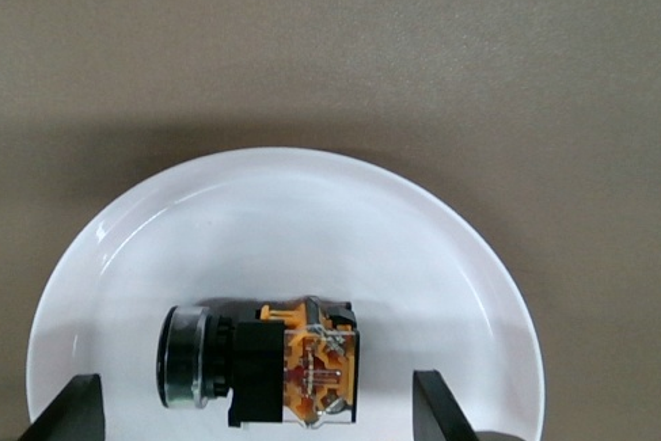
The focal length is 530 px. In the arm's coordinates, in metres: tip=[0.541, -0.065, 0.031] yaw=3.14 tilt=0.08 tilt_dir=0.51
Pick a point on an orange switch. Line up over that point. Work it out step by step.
Orange switch: at (262, 362)
Spot straight below the gripper: (260, 368)
Gap right in the image ≈ 0.000 m
Gap up in the image ≈ 0.002 m
Image right, in the arm's axes = (cos(yaw), sin(yaw)) = (cos(3.14), sin(3.14)) = (-1.000, 0.002)
Image up, in the arm's axes = (-sin(yaw), cos(yaw)) = (-0.002, -1.000)
Move = gap right × image right + gap up × image up = 0.000 × (-1.000, 0.002) + 0.002 × (-0.002, -1.000) = (0.000, -0.002) m
New position = tip + move = (0.541, -0.065) + (0.000, -0.002) = (0.541, -0.067) m
Length of the move = √(0.000² + (-0.002)²) = 0.002 m
Lined up before the move (within 0.02 m)? 0.002 < 0.02, so yes
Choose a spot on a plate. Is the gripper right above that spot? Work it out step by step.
Plate: at (262, 202)
Spot straight below the gripper: (260, 368)
Gap right in the image ≈ -0.001 m
Gap up in the image ≈ 0.051 m
Image right, in the arm's axes = (cos(yaw), sin(yaw)) = (cos(3.14), sin(3.14)) = (-1.000, 0.002)
Image up, in the arm's axes = (-sin(yaw), cos(yaw)) = (-0.002, -1.000)
Move = gap right × image right + gap up × image up = -0.001 × (-1.000, 0.002) + 0.051 × (-0.002, -1.000) = (0.001, -0.051) m
New position = tip + move = (0.541, -0.065) + (0.001, -0.051) = (0.542, -0.116) m
Length of the move = √(0.001² + (-0.051)²) = 0.051 m
Lined up (within 0.02 m)? 0.051 ≥ 0.02, so no
